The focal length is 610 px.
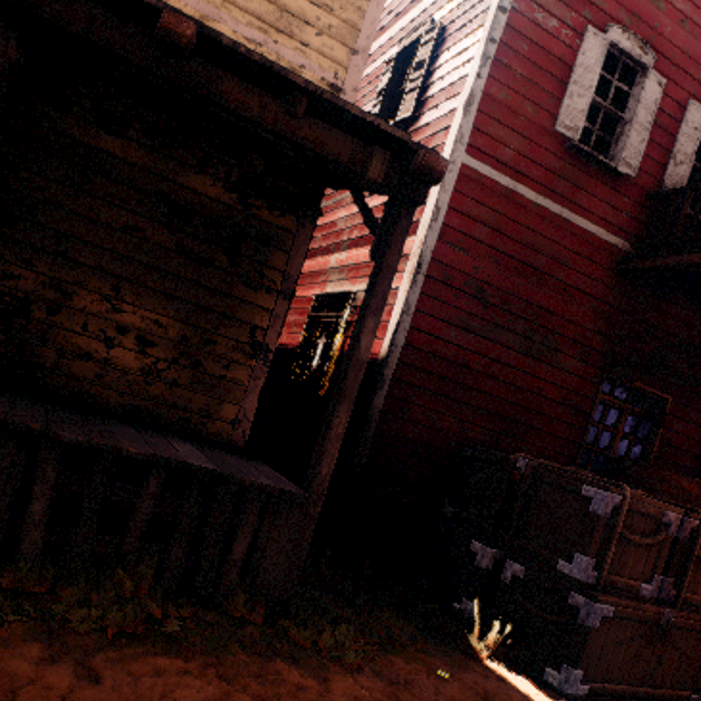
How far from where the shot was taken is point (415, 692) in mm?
4173

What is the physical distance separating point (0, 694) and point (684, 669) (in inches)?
236

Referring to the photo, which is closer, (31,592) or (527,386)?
(31,592)

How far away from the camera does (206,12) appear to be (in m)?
6.13

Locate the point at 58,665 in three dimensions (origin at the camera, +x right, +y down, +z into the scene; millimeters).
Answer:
(-1510, 1629, 2913)

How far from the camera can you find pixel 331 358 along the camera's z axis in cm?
857

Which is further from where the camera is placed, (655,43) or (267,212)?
(655,43)

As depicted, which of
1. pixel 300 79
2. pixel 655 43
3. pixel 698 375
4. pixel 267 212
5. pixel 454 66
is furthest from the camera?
pixel 698 375

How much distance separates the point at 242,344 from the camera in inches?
255

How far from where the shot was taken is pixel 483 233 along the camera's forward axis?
7.92 meters

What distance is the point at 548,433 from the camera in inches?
338

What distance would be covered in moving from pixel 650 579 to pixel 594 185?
5.17 meters

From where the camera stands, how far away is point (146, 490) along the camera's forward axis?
4212 mm

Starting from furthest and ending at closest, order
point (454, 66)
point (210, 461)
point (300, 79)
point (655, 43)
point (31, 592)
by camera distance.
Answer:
point (655, 43)
point (454, 66)
point (210, 461)
point (300, 79)
point (31, 592)

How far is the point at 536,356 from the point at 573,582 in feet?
11.9

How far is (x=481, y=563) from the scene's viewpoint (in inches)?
247

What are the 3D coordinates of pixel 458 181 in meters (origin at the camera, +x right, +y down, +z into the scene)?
(1.23, -1.98, 7.71)

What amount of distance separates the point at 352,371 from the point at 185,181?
8.97ft

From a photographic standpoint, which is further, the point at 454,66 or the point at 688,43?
the point at 688,43

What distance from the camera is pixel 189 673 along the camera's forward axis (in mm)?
3331

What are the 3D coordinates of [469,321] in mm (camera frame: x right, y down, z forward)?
(1428, -322, 7900)

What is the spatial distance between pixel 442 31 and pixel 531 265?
11.5 ft

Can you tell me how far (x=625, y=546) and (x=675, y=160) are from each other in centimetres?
601
